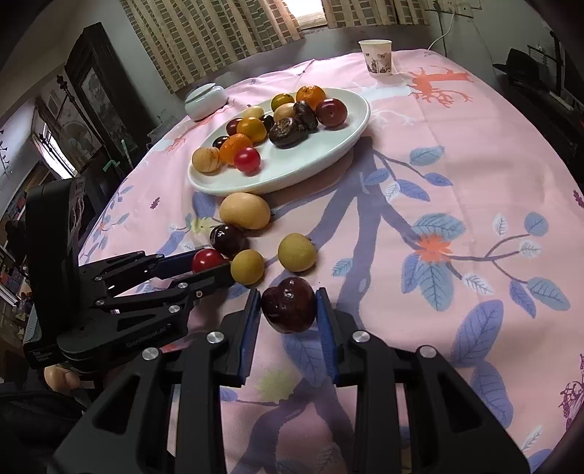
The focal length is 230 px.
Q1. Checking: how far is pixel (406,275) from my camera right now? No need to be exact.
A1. 5 inches

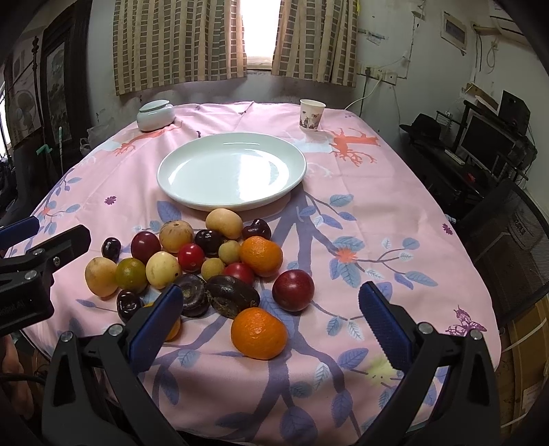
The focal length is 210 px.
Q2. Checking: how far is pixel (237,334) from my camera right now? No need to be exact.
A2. 6 inches

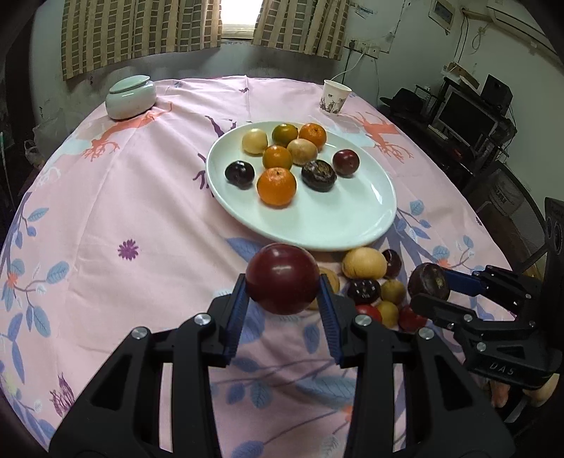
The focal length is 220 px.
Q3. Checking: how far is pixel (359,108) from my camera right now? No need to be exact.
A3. 22 inches

